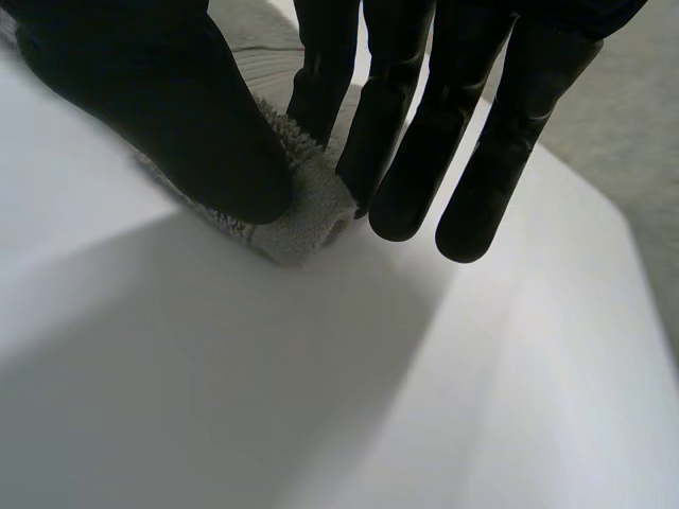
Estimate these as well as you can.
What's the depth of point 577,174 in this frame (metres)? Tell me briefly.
Looking through the camera, point 577,174 is about 0.576 metres away.
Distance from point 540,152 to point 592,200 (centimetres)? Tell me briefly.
distance from point 592,200 to point 540,152 is roughly 9.4 centimetres
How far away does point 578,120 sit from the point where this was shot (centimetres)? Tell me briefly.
Point 578,120 sits 55.5 centimetres from the camera.
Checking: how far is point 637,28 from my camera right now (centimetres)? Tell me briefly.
In camera coordinates, point 637,28 has a depth of 49.2 centimetres.
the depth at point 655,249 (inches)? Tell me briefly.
Point 655,249 has a depth from the camera of 22.6 inches.
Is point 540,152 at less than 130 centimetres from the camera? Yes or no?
Yes
